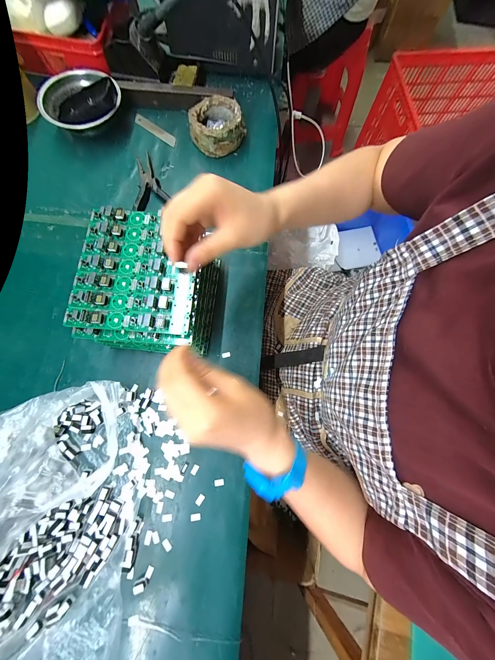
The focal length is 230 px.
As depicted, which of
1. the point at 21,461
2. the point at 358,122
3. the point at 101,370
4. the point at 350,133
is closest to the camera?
the point at 21,461

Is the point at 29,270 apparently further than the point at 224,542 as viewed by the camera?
Yes

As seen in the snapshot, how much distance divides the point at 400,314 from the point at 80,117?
0.547m

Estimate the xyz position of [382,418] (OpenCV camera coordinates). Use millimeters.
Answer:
(116, 76, 200)

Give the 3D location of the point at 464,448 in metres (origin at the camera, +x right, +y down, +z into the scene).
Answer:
(0.143, 0.078, 0.154)

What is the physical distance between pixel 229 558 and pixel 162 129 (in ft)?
2.122

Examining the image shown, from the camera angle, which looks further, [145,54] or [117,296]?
[145,54]

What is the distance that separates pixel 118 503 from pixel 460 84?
1.880 meters

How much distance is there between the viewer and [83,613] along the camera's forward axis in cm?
22.9

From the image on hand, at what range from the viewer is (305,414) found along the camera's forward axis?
35.2 cm

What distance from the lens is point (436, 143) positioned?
0.229 m

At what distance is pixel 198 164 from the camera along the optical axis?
0.397 m

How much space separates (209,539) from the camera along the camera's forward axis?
0.905 feet

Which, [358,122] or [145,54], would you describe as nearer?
[145,54]

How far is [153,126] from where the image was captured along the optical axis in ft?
1.359

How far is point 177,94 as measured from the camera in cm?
39.6

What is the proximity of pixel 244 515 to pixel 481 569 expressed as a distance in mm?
222

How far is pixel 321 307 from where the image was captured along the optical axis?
409 mm

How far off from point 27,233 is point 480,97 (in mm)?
1897

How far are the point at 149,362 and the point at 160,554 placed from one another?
0.741 feet

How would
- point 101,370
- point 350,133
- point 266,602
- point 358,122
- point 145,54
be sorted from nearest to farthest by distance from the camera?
point 101,370 → point 145,54 → point 266,602 → point 350,133 → point 358,122

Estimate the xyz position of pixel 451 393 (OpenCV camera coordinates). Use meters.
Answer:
(0.144, 0.045, 0.165)

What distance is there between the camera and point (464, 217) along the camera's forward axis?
17.6cm
